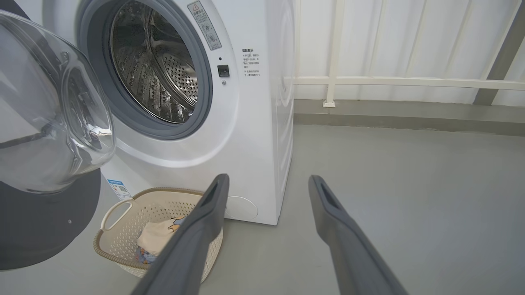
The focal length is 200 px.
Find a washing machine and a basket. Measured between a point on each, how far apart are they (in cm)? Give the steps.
Washing machine: pixel (177, 55), depth ≈ 61.9 cm
Basket: pixel (161, 203), depth ≈ 60.3 cm
Offset in the image plane ≈ 45.1 cm
Depth offset = 61.9 - 60.3 = 1.6 cm
Straight-line distance = √(offset in the image plane² + depth offset²) = √(45.1² + 1.6²) = 45.1 cm
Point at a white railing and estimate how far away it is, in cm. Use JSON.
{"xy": [332, 80], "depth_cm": 108.6}
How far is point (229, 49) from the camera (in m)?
0.357
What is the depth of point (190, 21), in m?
0.351
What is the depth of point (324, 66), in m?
1.113
